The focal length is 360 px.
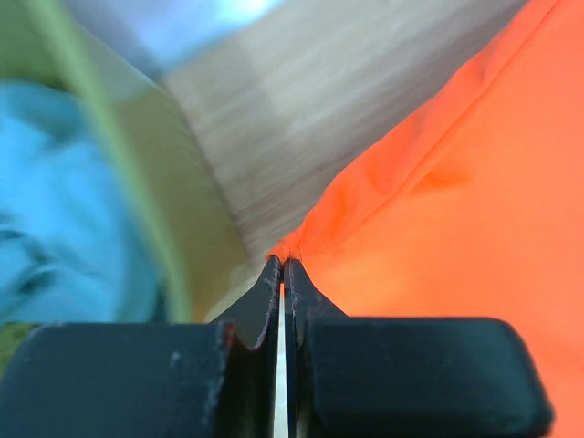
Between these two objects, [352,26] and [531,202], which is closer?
[531,202]

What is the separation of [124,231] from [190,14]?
0.22m

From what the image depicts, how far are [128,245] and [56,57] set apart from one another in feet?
0.48

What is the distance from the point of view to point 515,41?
0.23 m

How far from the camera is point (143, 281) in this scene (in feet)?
0.84

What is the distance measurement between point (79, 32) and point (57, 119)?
12.6 cm

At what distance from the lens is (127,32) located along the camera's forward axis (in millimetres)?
315

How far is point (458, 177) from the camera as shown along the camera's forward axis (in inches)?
9.92

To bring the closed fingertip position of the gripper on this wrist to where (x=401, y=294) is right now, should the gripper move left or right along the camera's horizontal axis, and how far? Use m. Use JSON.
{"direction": "right", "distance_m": 0.082}

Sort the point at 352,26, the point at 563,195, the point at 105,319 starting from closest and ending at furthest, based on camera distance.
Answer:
the point at 563,195 → the point at 105,319 → the point at 352,26

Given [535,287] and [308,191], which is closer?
[535,287]

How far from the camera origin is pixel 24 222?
11.68 inches

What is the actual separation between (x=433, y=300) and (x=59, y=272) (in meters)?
0.30

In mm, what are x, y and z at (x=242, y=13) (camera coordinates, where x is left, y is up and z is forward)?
(49, 200, 343)

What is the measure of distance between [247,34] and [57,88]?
17.4 cm

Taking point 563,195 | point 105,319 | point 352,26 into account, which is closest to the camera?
point 563,195

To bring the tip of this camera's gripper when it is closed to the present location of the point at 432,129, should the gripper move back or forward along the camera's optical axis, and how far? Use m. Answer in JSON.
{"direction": "forward", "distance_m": 0.086}

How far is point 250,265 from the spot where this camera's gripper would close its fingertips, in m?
0.19

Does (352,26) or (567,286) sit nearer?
(567,286)

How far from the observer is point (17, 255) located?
11.82 inches

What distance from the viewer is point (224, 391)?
3.4cm

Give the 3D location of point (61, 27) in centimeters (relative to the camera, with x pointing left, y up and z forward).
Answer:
(11.2, 9.4, 17.2)

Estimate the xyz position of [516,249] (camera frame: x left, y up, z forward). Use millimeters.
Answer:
(-156, -20, 248)

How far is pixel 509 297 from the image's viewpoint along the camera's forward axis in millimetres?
249

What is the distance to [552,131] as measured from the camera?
23.8cm

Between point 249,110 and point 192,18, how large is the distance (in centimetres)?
10.2

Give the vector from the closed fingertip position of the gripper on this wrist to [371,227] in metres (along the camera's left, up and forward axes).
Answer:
(-0.060, 0.013, 0.110)
